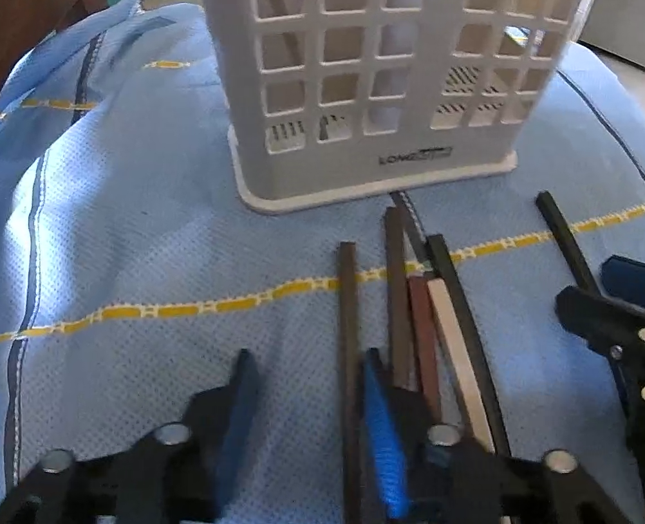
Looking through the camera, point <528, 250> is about 150 mm away.
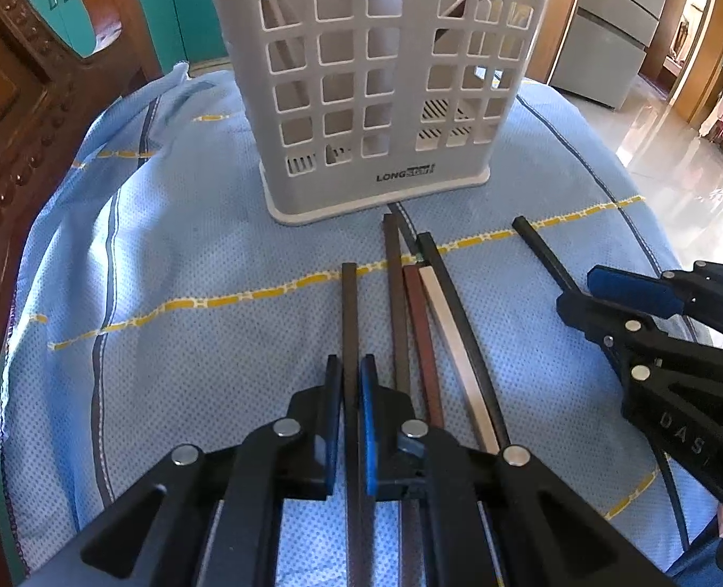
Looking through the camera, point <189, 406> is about 110 mm away.
